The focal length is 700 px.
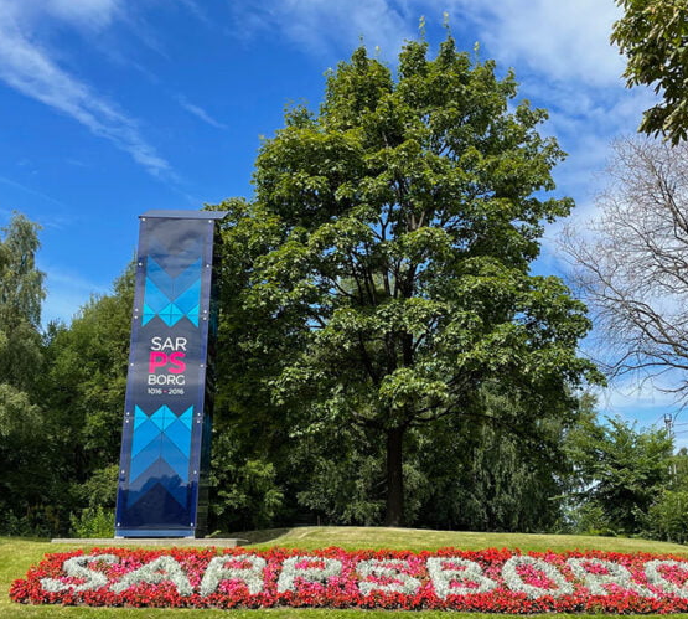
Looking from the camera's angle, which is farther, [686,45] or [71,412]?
[71,412]

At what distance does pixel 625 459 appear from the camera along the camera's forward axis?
32.2 metres

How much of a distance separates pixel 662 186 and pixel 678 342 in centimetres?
283

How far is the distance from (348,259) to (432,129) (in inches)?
192

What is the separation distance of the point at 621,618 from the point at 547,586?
1534 mm

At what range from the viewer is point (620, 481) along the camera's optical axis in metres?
31.5

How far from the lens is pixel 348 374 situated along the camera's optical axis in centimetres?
2094

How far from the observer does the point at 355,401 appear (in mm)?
19356

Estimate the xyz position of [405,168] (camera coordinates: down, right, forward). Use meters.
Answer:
(-3.92, 1.74, 19.54)

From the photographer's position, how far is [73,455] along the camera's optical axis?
138ft

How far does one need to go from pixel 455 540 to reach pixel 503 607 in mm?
3373

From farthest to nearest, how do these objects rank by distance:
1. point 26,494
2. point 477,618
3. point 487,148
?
point 26,494
point 487,148
point 477,618

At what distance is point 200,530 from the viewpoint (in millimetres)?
16795

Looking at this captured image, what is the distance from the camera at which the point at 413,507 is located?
36.7 m

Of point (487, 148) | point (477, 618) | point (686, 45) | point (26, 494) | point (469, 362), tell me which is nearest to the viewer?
point (686, 45)

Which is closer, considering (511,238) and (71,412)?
(511,238)

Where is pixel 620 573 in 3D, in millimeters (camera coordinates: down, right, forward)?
(5714, 5981, 14565)

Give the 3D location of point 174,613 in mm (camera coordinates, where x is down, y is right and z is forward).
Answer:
(5654, -3146, 13106)

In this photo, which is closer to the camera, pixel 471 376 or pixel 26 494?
pixel 471 376

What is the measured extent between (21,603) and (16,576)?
1113mm

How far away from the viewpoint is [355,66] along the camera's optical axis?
2332 cm

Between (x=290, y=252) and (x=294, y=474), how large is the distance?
42.9ft

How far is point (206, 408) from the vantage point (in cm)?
1726
